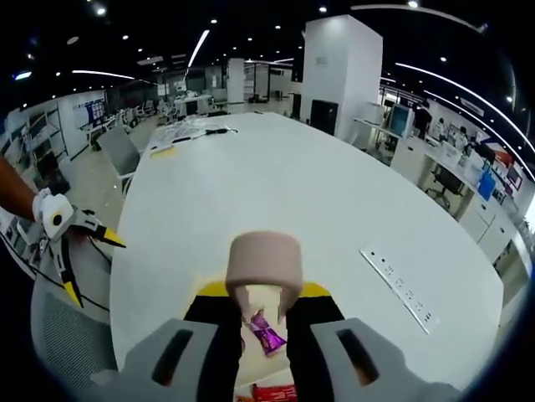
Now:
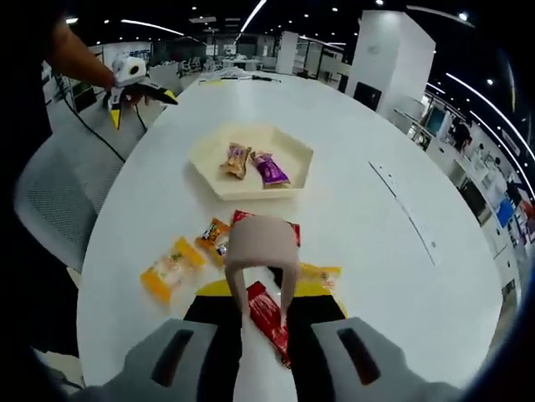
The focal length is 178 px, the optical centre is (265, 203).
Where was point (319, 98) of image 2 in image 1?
[284, 148]
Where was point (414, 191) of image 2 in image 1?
[407, 261]
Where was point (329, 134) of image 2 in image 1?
[311, 223]
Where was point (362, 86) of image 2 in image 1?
[317, 103]
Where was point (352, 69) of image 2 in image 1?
[303, 86]
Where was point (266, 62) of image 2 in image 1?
[216, 94]
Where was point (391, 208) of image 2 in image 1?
[387, 308]
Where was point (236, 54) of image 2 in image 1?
[187, 90]
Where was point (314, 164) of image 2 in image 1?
hidden
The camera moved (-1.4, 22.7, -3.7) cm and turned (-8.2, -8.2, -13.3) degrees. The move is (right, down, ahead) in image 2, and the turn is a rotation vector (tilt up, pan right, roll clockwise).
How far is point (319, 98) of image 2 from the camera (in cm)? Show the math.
In image 1: (284, 148)
Lens distortion: too large to triangulate
Estimated depth ≈ 82.0 cm
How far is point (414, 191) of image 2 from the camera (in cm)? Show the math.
In image 1: (407, 261)
Lens distortion: too large to triangulate
Estimated depth ≈ 34.3 cm
